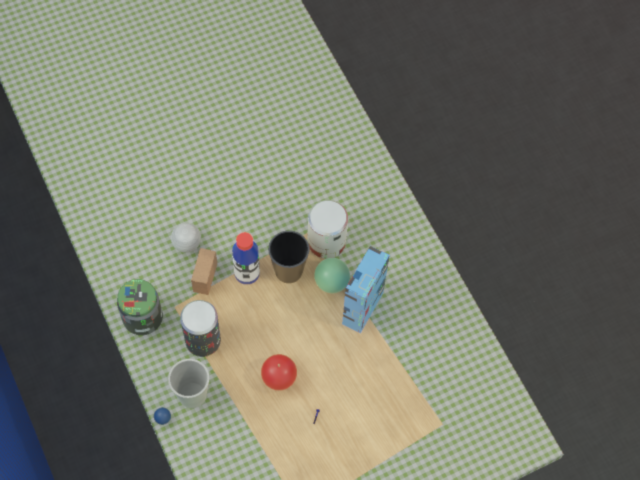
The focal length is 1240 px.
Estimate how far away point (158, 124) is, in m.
2.491
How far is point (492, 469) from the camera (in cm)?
220.1
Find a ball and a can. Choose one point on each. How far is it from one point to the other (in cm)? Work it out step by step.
Ball: pixel (186, 237), depth: about 232.5 cm
Can: pixel (327, 229), depth: about 227.5 cm
Difference in the image plane: about 26.5 cm
Depth difference = 232.5 - 227.5 = 5.0 cm
Distance = sqrt(difference in the image plane^2 + depth difference^2) = sqrt(26.5^2 + 5.0^2) = 27.0 cm
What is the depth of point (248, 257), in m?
2.244
